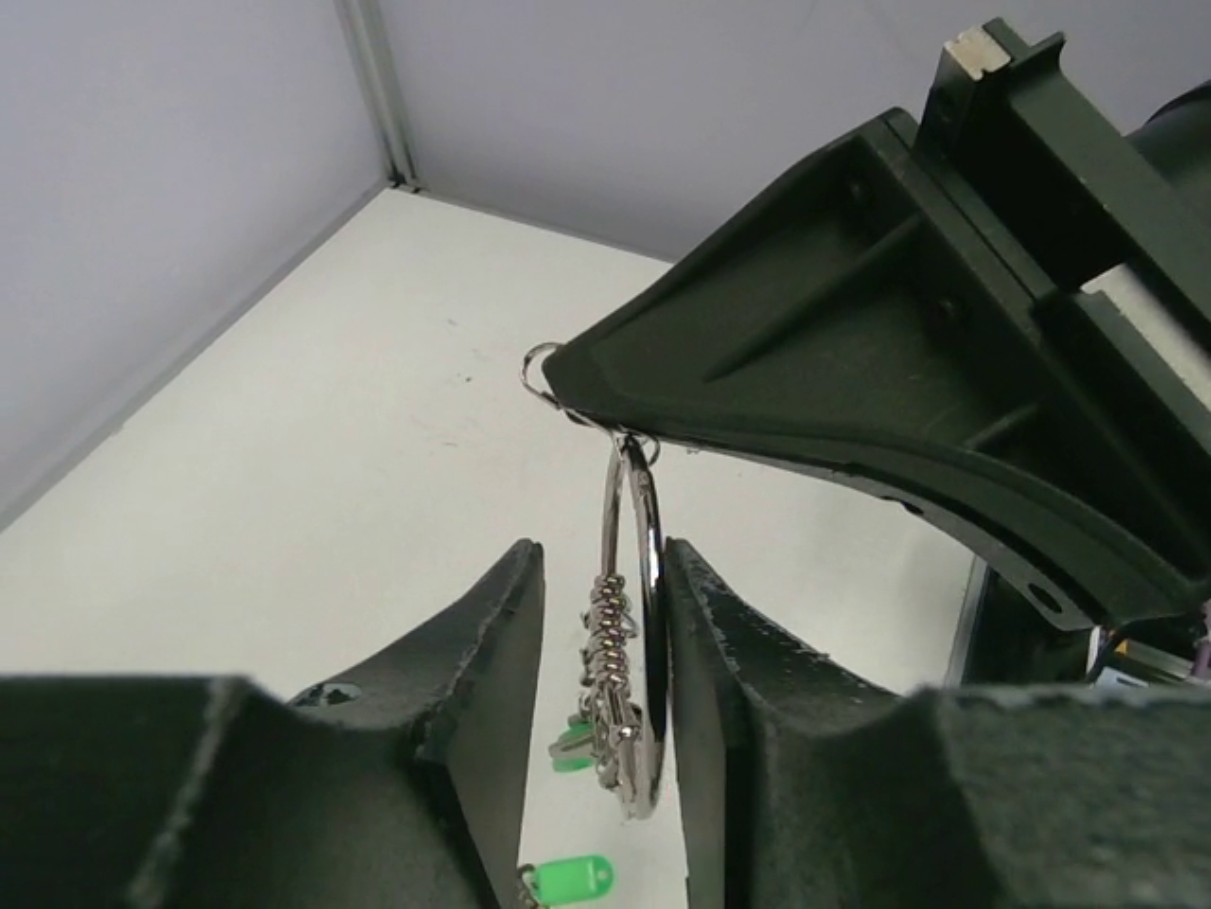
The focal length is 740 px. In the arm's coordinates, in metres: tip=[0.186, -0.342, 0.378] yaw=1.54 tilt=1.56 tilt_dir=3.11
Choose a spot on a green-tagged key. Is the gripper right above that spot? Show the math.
Green-tagged key: pixel (581, 879)
Spot straight below the gripper: (632, 882)
Offset right in the image ≈ -0.029 m
Offset up in the image ≈ 0.000 m
Image right, in the arm's axes = (cos(yaw), sin(yaw)) = (cos(1.54), sin(1.54)) = (0.031, 1.000)
Image up, in the arm's axes = (-sin(yaw), cos(yaw)) = (-1.000, 0.031)
Move = offset right · image right + offset up · image up = -0.029 · (0.031, 1.000) + 0.000 · (-1.000, 0.031) = (-0.001, -0.029) m
New position = tip + move = (0.186, -0.342) + (-0.001, -0.029) = (0.185, -0.371) m
Distance to move = √((-0.001)² + (-0.029)²) = 0.029 m
Lined up (within 0.02 m)? 0.029 ≥ 0.02, so no
